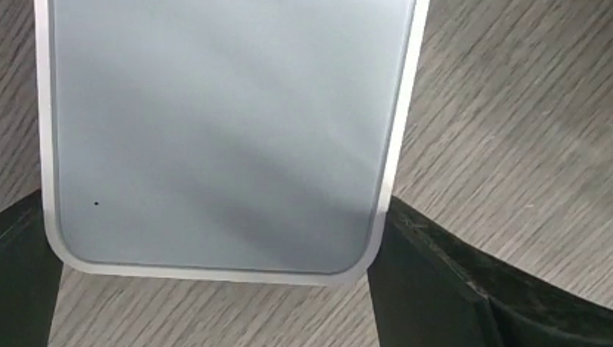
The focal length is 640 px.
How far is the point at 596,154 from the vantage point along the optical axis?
17.5 cm

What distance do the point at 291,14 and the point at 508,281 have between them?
5.7cm

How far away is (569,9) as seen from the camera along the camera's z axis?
6.05 inches

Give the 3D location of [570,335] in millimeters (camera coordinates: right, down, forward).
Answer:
(26, 16, 70)

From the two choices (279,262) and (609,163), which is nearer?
(279,262)

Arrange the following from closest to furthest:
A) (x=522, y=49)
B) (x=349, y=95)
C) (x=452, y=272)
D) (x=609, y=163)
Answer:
(x=452, y=272), (x=349, y=95), (x=522, y=49), (x=609, y=163)

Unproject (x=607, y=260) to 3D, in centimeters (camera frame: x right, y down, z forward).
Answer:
(8.4, 2.4, 19.4)

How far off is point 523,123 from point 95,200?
0.347 feet

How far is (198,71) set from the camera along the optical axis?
116 millimetres

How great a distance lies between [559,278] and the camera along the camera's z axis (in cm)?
19.3

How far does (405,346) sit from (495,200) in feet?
0.22

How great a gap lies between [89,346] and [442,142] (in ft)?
0.35

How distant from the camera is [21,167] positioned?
0.14 m

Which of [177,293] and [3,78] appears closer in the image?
[3,78]

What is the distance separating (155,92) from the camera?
0.381 ft

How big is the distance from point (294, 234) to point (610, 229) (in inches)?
4.03

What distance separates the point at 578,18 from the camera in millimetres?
155

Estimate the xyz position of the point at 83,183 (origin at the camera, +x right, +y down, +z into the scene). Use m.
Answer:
(-0.044, 0.002, 0.121)

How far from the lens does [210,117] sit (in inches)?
4.70

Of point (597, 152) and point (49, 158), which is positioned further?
point (597, 152)

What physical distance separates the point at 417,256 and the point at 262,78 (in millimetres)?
42

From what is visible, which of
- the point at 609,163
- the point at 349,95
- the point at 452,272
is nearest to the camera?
the point at 452,272

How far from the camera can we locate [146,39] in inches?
4.42
